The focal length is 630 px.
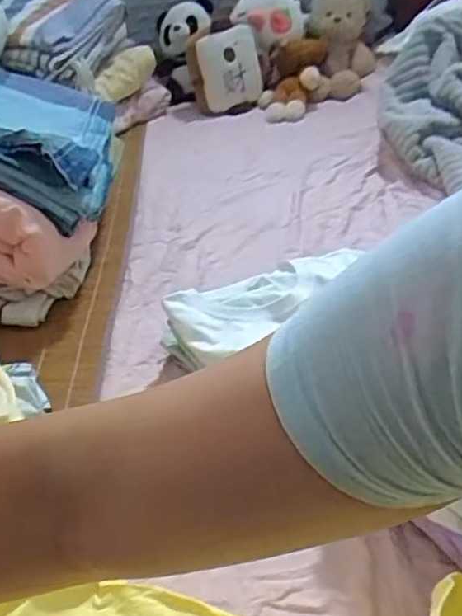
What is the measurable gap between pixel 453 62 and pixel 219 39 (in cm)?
57.6

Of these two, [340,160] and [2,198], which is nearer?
[2,198]

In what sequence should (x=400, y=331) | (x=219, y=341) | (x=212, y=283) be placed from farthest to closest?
(x=212, y=283)
(x=219, y=341)
(x=400, y=331)

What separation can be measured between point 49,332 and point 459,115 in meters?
0.89

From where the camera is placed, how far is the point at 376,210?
4.006 feet

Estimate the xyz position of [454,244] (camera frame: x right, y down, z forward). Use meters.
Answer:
(0.068, -0.018, 0.213)

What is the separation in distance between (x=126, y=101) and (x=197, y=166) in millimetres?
362

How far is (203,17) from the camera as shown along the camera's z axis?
1.75m

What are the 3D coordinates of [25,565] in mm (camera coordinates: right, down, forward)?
(-97, 122, 277)

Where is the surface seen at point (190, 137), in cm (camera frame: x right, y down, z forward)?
(-10.5, -39.5, 157.2)

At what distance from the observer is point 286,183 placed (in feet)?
4.43

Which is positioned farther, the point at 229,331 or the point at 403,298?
the point at 229,331

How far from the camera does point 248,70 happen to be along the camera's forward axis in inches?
68.56

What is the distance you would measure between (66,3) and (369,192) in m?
0.83

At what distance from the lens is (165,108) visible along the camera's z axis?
1.76 metres

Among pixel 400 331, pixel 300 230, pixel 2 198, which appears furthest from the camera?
pixel 300 230

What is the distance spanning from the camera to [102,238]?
116.8 centimetres

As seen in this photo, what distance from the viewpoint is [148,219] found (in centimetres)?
118.6

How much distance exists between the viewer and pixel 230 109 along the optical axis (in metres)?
1.72

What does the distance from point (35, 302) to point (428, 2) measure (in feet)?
4.42

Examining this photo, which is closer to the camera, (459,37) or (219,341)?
(219,341)

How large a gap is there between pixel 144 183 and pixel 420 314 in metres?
1.14

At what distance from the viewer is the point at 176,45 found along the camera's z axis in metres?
1.75
